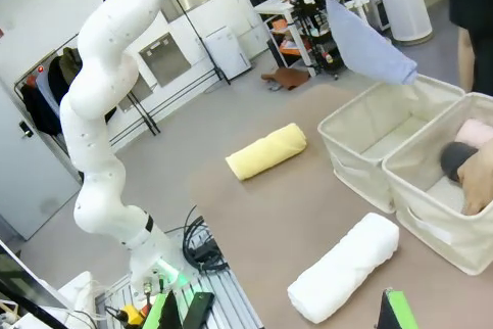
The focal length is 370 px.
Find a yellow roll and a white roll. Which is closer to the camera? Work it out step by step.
Yellow roll: pixel (286, 142), depth ≈ 96.8 cm
White roll: pixel (325, 287), depth ≈ 59.3 cm
Comparison: 59.3 < 96.8
Closer: white roll
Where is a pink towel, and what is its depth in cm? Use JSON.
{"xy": [474, 134], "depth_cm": 66.7}
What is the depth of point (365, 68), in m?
0.720
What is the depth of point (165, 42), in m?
3.797
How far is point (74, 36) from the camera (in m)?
3.239
